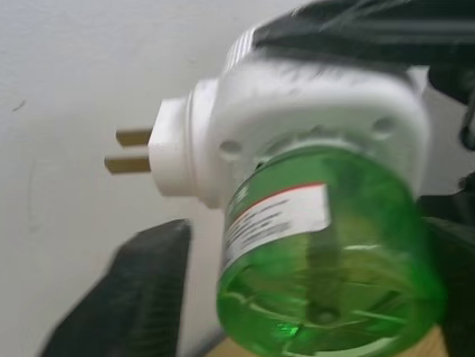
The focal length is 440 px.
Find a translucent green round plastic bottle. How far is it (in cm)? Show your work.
Pixel: (330, 284)
Opposite edges: (225, 257), (428, 257)
Size in pixels = 428 - 225 = 203 px
Actual size: about 3.7 cm
Distance from the camera = focal length * actual size / size in pixels = 440 * 3.7 / 203 = 8.0 cm
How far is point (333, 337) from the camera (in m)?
0.087
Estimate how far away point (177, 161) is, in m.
0.099
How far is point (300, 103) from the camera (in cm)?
8.7
